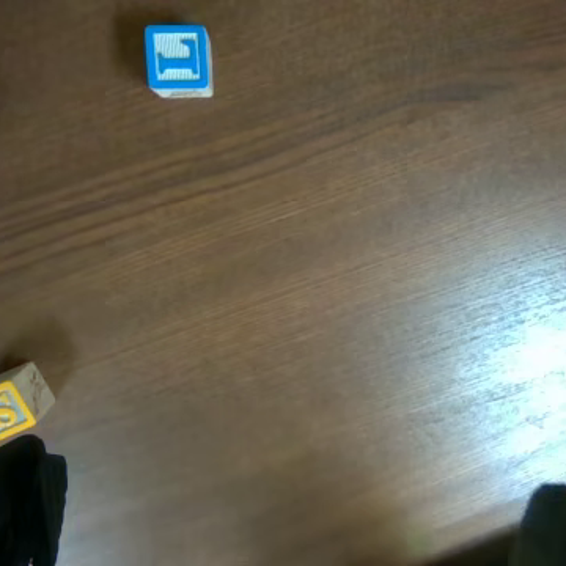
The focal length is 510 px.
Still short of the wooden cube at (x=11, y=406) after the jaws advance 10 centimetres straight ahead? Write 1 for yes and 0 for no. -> 1
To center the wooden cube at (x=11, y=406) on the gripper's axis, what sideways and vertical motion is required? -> Left by 168 millimetres; down by 115 millimetres.
